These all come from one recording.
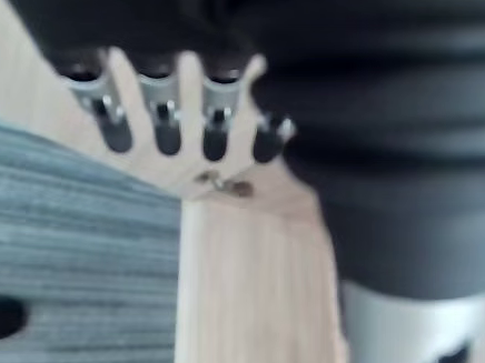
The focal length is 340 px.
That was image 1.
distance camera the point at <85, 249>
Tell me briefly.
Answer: Looks like 22 in.
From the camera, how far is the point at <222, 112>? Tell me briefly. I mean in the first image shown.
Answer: About 5 in.
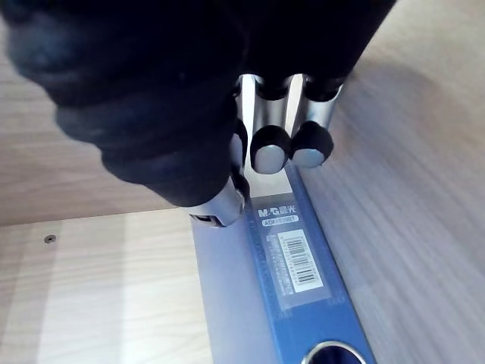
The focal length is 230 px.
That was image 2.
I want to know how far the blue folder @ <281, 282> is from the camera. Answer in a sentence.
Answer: It's roughly 5 in from the lens.
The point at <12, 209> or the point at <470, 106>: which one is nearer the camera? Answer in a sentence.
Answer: The point at <470, 106> sits closer.
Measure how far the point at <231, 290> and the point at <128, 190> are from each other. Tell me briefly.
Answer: ~9 in
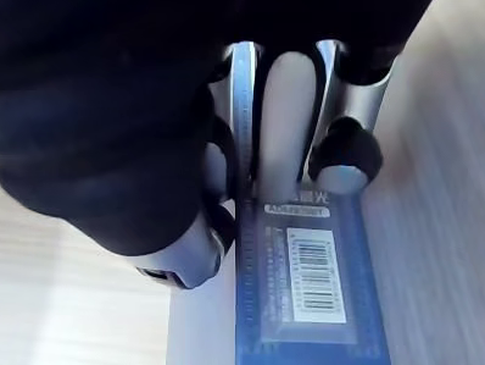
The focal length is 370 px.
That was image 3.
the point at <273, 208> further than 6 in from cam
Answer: no
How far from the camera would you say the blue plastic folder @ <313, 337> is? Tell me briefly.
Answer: About 4 in.
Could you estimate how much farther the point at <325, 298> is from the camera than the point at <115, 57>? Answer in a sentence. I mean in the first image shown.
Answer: I'd say 16 in.
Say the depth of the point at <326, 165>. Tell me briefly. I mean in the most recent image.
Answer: Roughly 5 in from the viewpoint.
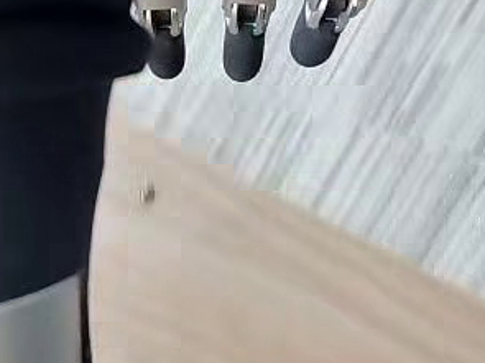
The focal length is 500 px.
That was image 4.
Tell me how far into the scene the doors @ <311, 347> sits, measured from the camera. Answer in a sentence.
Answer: That's 13 in.
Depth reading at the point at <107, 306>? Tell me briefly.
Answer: About 10 in from the camera.
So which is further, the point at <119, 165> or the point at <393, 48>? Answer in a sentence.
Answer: The point at <393, 48> is the farther one.
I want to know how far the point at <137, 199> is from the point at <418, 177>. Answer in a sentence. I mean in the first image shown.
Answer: It's about 25 in.
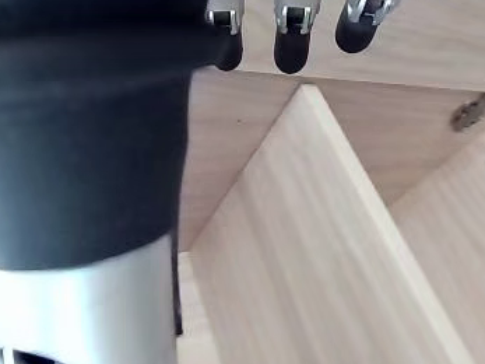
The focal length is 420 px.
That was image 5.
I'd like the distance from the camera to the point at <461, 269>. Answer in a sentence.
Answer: It's about 26 in away.
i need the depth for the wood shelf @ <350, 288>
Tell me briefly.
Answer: Roughly 13 in from the viewpoint.
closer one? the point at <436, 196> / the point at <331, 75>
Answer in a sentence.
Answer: The point at <331, 75> is nearer.
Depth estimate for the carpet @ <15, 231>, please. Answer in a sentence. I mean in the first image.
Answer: I'd say 20 in.
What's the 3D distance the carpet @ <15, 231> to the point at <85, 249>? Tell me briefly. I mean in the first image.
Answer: About 4 in apart.
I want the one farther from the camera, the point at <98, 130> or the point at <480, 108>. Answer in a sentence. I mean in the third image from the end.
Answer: The farther one is the point at <480, 108>.
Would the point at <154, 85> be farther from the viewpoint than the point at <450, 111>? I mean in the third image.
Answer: no
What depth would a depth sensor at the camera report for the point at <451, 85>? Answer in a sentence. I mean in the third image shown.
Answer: I'd estimate 4 in.
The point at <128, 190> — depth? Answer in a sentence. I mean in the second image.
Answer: The camera is 13 in from the point at <128, 190>.
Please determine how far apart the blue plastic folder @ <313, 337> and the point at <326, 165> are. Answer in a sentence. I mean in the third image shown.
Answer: My estimate is 2 in.
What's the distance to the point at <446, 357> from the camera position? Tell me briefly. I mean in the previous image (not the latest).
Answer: Estimated at 15 in.
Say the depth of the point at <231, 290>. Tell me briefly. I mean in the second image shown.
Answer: Depth: 7 in.
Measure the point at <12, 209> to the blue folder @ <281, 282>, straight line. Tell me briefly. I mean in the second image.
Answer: Looks like 15 in.
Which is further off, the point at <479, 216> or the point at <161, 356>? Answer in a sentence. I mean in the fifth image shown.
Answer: The point at <479, 216> is more distant.
